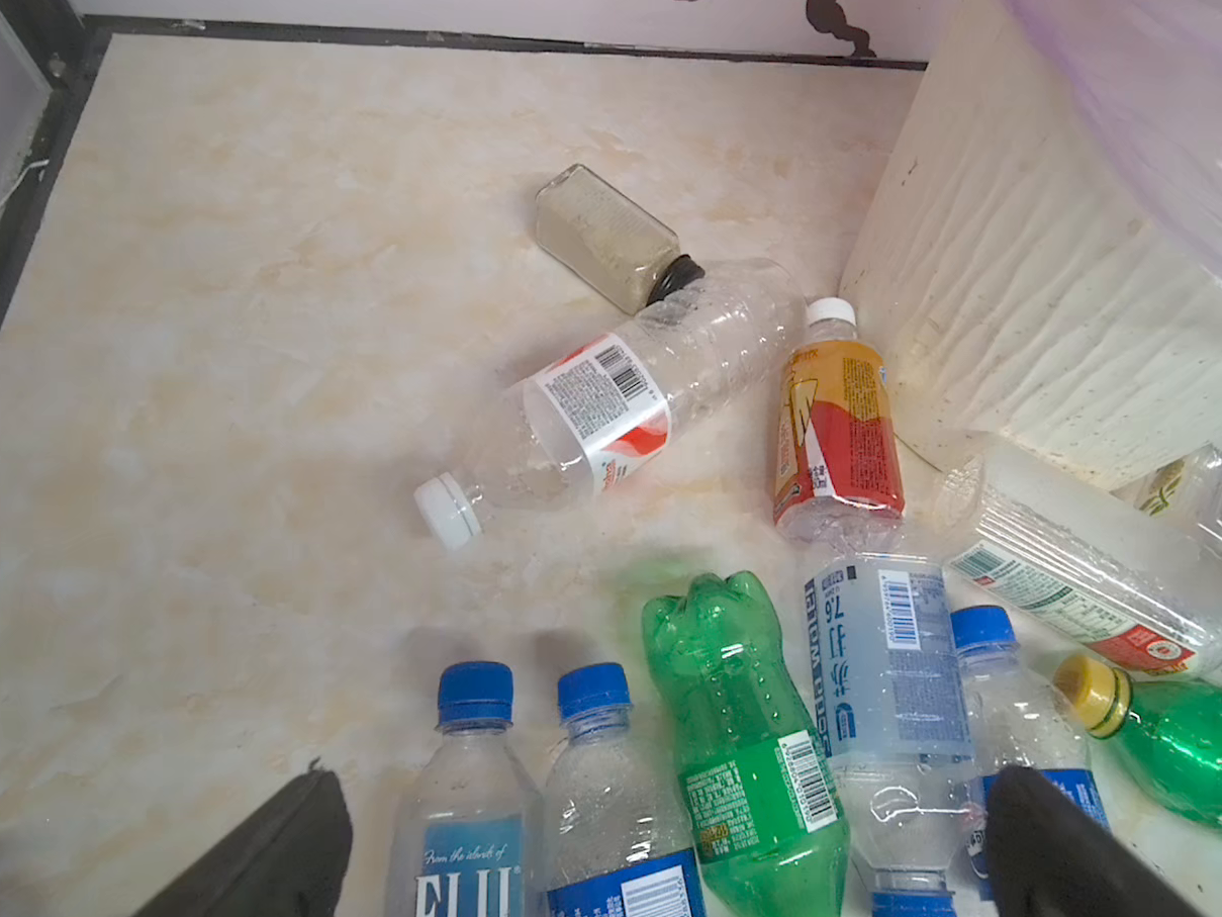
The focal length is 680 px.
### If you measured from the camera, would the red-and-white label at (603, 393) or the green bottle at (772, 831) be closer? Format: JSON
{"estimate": "green bottle"}

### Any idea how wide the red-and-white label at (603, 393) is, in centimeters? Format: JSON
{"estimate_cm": 4}

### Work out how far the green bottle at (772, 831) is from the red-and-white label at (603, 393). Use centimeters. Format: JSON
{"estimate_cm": 18}

